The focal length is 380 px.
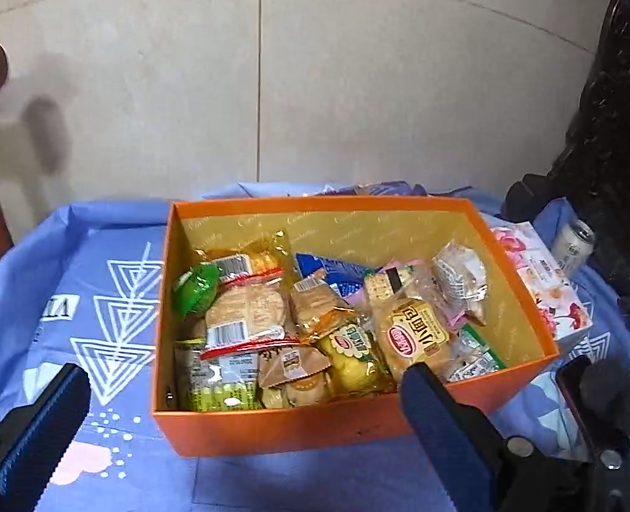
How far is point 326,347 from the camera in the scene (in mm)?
328

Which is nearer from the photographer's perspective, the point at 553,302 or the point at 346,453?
the point at 346,453

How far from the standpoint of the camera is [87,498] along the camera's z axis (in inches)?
9.46

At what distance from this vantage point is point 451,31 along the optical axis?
405 millimetres

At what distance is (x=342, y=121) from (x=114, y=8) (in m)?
0.320

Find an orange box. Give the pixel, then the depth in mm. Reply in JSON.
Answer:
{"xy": [287, 426], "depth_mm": 249}

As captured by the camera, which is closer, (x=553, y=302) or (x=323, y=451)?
(x=323, y=451)

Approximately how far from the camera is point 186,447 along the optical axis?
0.873ft

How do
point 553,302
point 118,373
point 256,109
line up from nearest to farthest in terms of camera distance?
point 118,373 → point 553,302 → point 256,109

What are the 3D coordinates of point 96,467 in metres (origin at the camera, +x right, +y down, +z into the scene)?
(-0.190, 0.196, 0.263)

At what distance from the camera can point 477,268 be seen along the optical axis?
0.373m

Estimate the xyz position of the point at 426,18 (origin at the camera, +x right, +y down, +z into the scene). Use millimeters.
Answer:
(151, -289, 391)

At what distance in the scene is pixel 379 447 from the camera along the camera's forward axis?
326 millimetres

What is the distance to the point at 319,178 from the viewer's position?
1.779 ft

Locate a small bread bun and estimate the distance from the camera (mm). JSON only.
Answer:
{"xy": [411, 340], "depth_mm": 297}

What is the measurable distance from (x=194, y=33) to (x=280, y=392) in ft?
1.287

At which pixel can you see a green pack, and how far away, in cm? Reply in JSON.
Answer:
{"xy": [196, 288], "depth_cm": 32.8}

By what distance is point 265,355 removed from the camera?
0.324 m

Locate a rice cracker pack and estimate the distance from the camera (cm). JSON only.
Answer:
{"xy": [247, 315], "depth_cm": 32.4}

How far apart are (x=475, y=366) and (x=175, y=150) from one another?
17.46 inches

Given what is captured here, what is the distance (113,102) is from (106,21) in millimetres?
110
